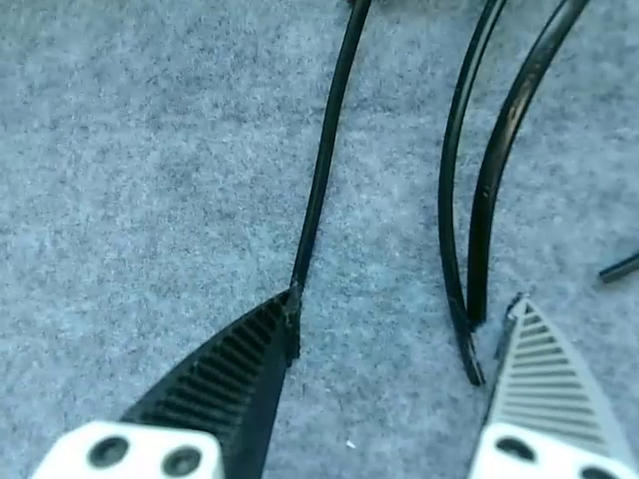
Measured from the camera, the closer of the surface at (x=558, y=445) and the surface at (x=491, y=14) is the surface at (x=558, y=445).
Between the surface at (x=549, y=345) and the surface at (x=204, y=228), the one lying at greater depth is the surface at (x=204, y=228).
The distance between the camera and the surface at (x=624, y=397) comes out to 11.9 cm.
The surface at (x=102, y=350) appears at a camera distance of 18.0 cm.
The surface at (x=558, y=445) and the surface at (x=624, y=397) sit about 6.3 cm from each other.
The camera sees the surface at (x=71, y=218) at a depth of 19.2 cm.
The straight-line distance between the surface at (x=549, y=345) and the surface at (x=491, y=14) is 9.0 cm.
